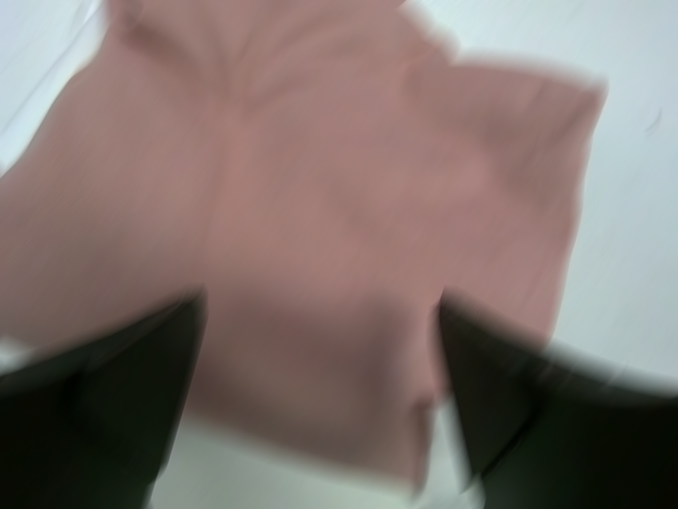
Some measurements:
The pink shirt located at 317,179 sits 2.7 inches from the gripper's fingertips.
